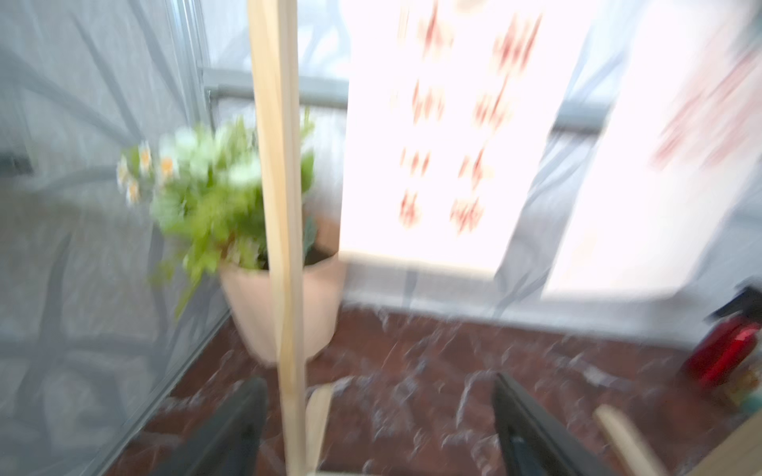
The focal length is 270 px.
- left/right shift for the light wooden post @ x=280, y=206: 51 millimetres left
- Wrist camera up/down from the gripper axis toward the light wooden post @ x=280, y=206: Up
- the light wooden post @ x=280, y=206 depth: 137 millimetres
